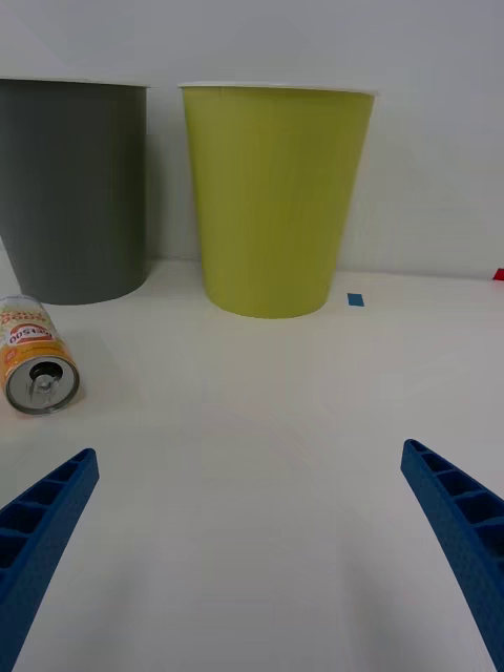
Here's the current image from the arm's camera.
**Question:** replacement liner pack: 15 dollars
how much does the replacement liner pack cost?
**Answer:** The replacement liner pack costs 15 dollars.

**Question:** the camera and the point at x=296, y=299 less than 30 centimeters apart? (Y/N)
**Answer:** N

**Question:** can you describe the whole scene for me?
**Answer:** A dark gray bin and a yellow-green bin stand against a pale wall on a white surface. An opened drink can with orange and red on it lies on its side at the left, and small blue and red pieces are near the wall on the right. Two blue gripper fingers reach in from the lower corners.

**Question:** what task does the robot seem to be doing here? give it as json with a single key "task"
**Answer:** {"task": "probably picking up litter and sorting it into bins"}

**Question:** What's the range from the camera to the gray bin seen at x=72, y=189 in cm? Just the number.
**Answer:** 41.3

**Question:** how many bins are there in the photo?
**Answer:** There are two bins.

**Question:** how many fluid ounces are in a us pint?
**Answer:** There are 16 US fluid ounces in a US pint.

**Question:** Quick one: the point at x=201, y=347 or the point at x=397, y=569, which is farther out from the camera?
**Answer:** point at x=201, y=347

